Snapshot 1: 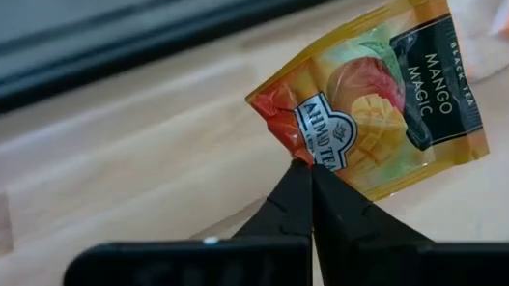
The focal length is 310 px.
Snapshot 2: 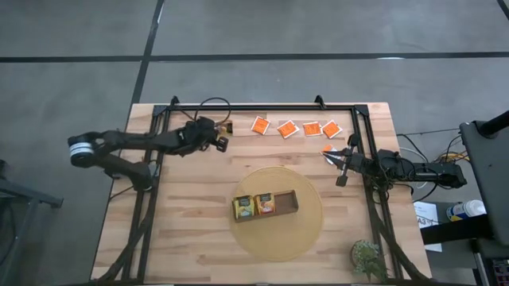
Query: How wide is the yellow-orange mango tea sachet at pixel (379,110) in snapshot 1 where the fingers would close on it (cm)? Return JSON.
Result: {"value_cm": 7.4}
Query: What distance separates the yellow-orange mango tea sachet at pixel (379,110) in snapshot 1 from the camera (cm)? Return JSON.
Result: {"value_cm": 11.6}
